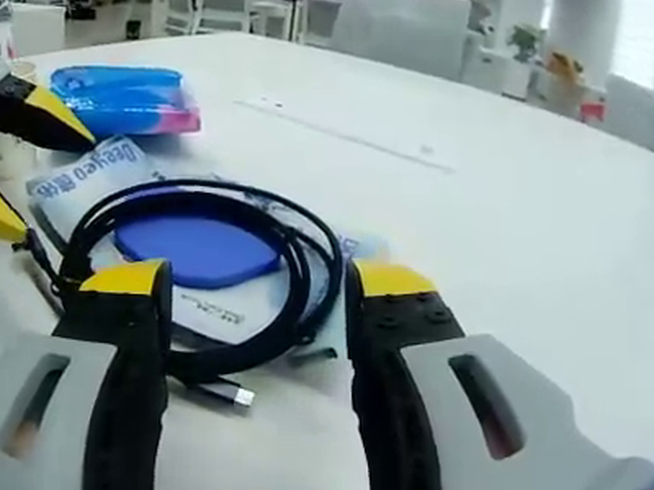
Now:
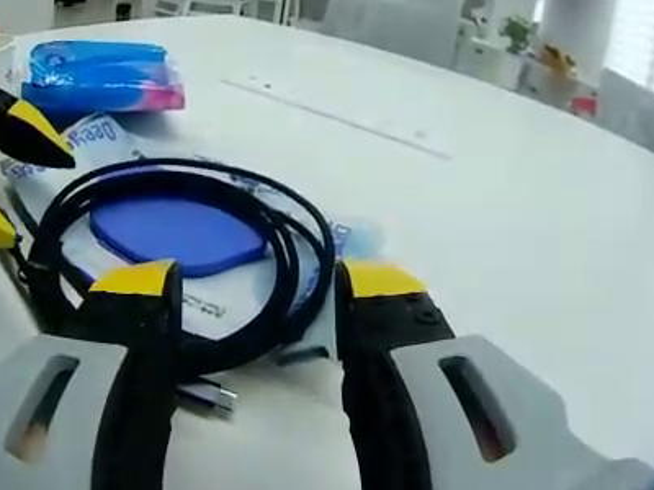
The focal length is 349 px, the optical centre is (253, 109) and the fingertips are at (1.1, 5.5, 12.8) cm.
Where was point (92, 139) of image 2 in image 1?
[113, 161]
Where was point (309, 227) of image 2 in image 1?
[320, 242]
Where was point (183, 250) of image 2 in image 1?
[203, 264]
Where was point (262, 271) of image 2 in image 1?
[276, 282]
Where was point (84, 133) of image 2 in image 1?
[105, 154]
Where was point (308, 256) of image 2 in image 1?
[319, 267]
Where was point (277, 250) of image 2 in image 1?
[290, 263]
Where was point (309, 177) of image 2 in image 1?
[321, 196]
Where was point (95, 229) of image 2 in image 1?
[120, 245]
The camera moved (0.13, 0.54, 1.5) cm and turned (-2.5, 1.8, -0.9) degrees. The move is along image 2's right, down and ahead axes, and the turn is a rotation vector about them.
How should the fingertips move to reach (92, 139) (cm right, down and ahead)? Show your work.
In image 1: (113, 161)
Lens distortion: too large to triangulate
Estimated depth ≈ 22.7 cm
Right of the camera ≈ -11.4 cm
Down from the camera ≈ 2.1 cm
From the fingertips = (right, down, depth) - fingertips = (-11.4, 2.1, 22.7) - (1.1, 5.5, 12.8) = (-12.5, -3.4, 9.9) cm
If I closed now, would that point be between the fingertips? no
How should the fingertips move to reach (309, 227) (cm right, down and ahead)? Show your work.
In image 1: (320, 242)
Lens distortion: small
Corrected for the turn = (320, 242) rotated by (2.5, -1.8, 0.9) degrees = (306, 225)
Parallax in x = 306 - 309 = -3 px, too small to triangulate
Estimated depth ≈ 18.9 cm
Right of the camera ≈ 3.2 cm
Down from the camera ≈ 6.7 cm
From the fingertips = (right, down, depth) - fingertips = (3.2, 6.7, 18.9) - (1.1, 5.5, 12.8) = (2.1, 1.2, 6.1) cm
If I closed now, would that point be between the fingertips? no
